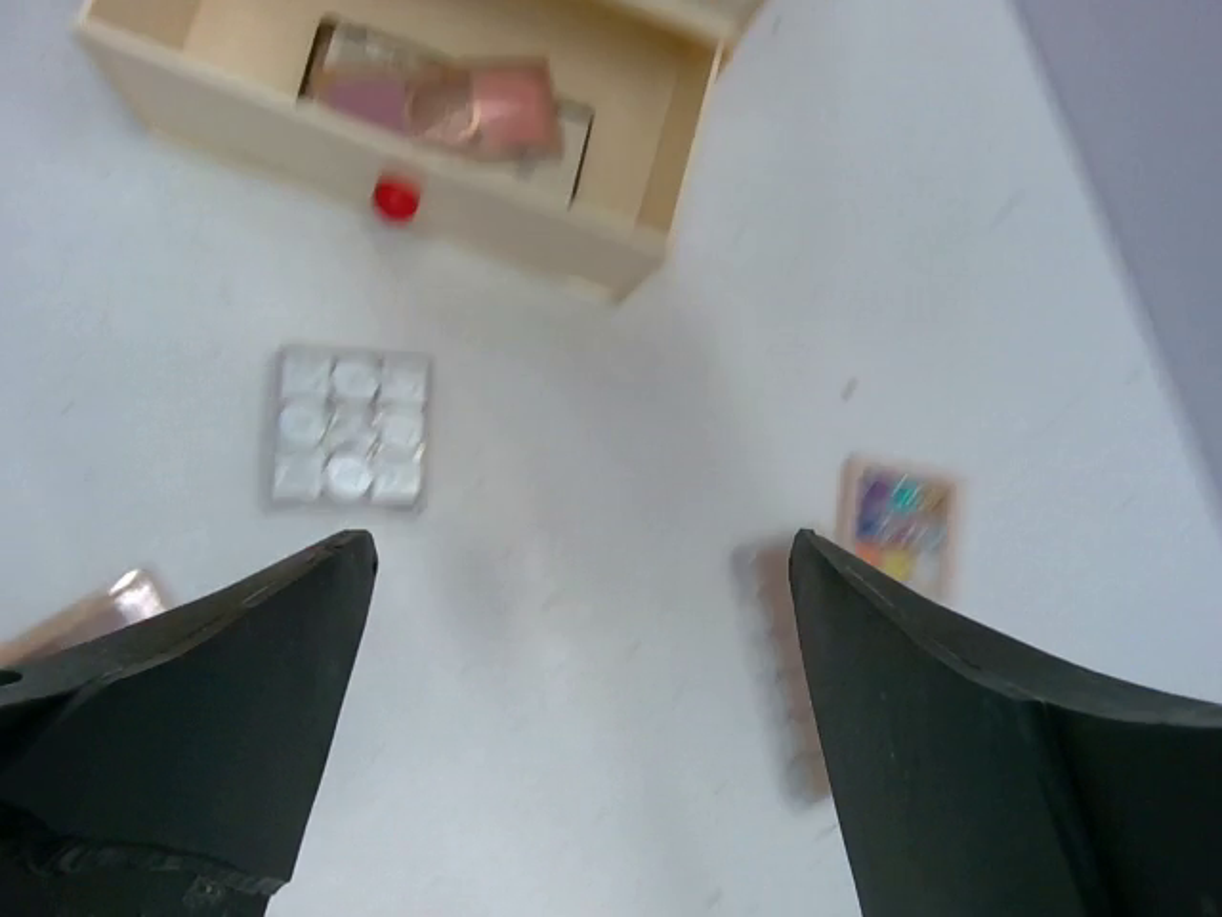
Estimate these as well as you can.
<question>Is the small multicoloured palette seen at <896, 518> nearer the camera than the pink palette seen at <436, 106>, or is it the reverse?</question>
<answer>The pink palette.</answer>
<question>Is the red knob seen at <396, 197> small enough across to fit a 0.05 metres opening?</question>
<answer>Yes.</answer>
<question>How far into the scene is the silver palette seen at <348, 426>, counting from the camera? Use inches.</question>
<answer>Roughly 13.0 inches.</answer>
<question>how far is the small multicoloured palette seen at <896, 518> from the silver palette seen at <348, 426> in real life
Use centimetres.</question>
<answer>Roughly 28.0 centimetres.</answer>
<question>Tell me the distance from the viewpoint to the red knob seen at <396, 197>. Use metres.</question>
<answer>Roughly 0.307 metres.</answer>
